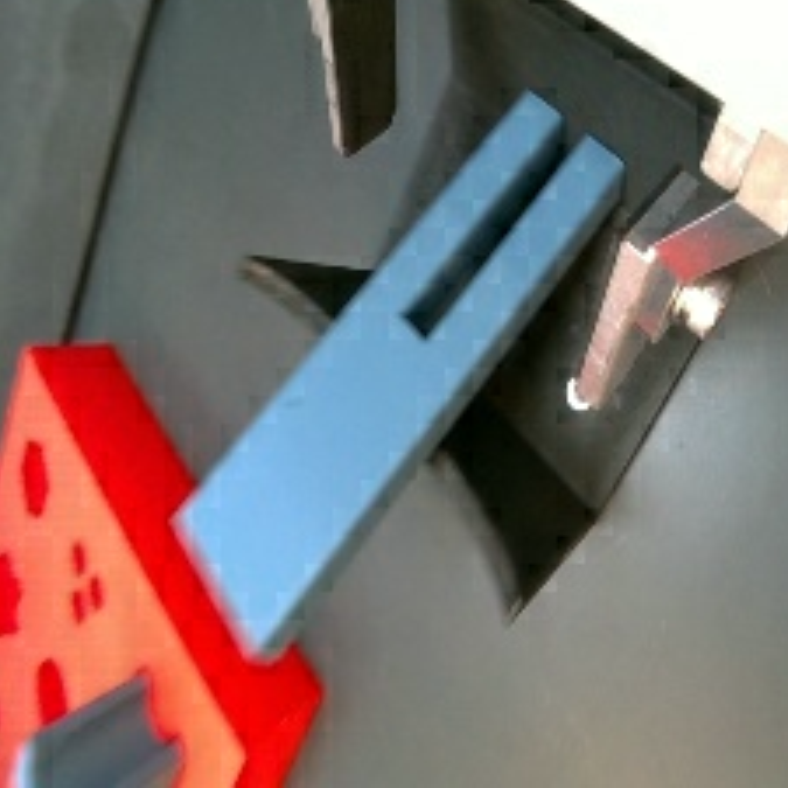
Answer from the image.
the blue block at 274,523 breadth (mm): 42
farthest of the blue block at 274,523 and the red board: red board
